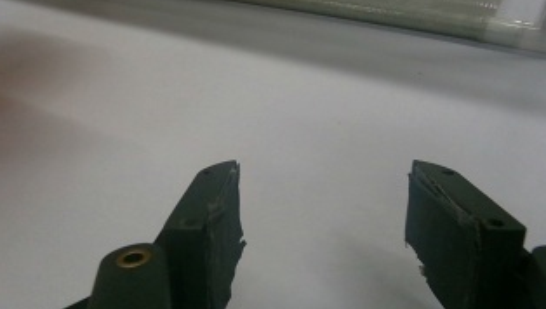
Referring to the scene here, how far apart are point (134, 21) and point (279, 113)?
146 mm

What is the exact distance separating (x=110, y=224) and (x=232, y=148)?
6.0 centimetres

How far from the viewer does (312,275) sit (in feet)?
0.42

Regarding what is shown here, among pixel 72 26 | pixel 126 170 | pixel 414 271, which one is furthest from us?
pixel 72 26

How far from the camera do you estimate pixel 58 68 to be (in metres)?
0.24

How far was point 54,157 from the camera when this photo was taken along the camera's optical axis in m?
0.19

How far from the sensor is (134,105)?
20.5 cm

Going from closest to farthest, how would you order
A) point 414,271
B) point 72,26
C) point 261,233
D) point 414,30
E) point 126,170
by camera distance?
point 414,271 < point 261,233 < point 126,170 < point 414,30 < point 72,26

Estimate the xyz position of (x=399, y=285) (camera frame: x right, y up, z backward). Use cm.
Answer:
(4.1, -4.3, -12.0)

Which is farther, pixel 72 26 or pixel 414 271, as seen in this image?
pixel 72 26

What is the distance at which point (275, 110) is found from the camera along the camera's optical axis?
0.18m

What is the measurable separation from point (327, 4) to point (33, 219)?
7.35 inches

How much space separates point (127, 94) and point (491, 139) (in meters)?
0.18

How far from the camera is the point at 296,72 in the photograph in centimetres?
19.8

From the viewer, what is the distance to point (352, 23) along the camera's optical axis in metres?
0.22

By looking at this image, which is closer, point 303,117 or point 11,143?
point 303,117

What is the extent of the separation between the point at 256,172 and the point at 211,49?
99 mm

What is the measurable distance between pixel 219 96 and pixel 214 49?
1.66 inches

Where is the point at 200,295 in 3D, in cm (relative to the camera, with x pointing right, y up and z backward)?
(-1.4, -2.7, -7.2)

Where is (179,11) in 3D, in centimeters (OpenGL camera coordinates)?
(-6.2, 9.7, -26.2)

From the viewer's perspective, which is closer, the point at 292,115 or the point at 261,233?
the point at 261,233

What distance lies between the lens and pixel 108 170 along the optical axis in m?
0.18

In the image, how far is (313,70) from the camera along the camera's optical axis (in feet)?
0.64
